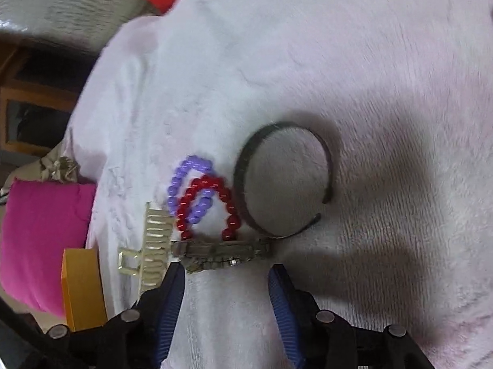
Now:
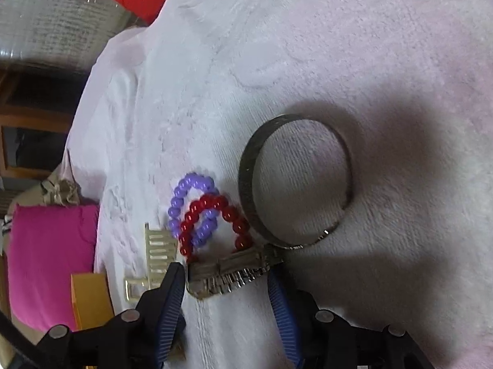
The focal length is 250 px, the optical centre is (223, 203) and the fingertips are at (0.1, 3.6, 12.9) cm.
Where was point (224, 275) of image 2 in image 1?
[218, 256]
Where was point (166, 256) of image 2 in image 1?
[162, 234]
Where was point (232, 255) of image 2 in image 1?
[228, 242]
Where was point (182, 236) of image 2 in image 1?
[179, 212]
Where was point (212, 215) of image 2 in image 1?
[209, 194]
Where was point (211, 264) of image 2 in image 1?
[206, 245]
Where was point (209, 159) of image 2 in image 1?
[211, 144]
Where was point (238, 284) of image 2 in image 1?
[228, 263]
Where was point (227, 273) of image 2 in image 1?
[221, 256]
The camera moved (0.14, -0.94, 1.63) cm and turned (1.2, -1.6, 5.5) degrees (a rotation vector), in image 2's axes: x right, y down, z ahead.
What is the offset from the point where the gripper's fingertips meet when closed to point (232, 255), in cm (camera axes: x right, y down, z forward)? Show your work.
In image 1: (228, 242)
Lens distortion: small
Without the rotation = (228, 242) rotated by (-1.2, 1.6, -5.5) degrees = (239, 246)
Shift in y = 246 - 255 = -9 px, too small to triangulate
Estimated depth ≈ 12.9 cm
Right of the camera = (x - centre x) · depth / focal length = (232 - 223) · 12.9 / 250 = 0.5 cm
Down from the camera = (y - centre y) · depth / focal length = (255 - 203) · 12.9 / 250 = 2.7 cm
From the fingertips = (right, down, depth) - fingertips = (0.5, 2.7, 12.9) - (0.1, 3.6, 12.9) = (0.4, -0.9, 0.0) cm
Would closing now pinch that exact spot? yes
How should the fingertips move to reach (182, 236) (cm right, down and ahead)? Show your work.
In image 1: (179, 212)
Lens distortion: small
Without the rotation = (179, 212) rotated by (-1.2, 1.6, -5.5) degrees = (187, 221)
Shift in y = 221 - 236 = -15 px
Pixels from centre = 221 - 203 = 18 px
Depth = (focal length · move down - pixels from centre · move ahead) / shift = (250 · (-0.94) - 18 · 1.63) / (-15) = (-235 - 29.34) / (-15) = -264.34 / (-15) = 17.6 cm
Right of the camera = (x - centre x) · depth / focal length = (182 - 223) · 17.6 / 250 = -2.9 cm
Down from the camera = (y - centre y) · depth / focal length = (236 - 203) · 17.6 / 250 = 2.3 cm
From the fingertips = (right, down, depth) - fingertips = (-2.9, 2.3, 17.6) - (0.1, 3.6, 12.9) = (-3.0, -1.3, 4.7) cm
Would closing now pinch that exact spot? no
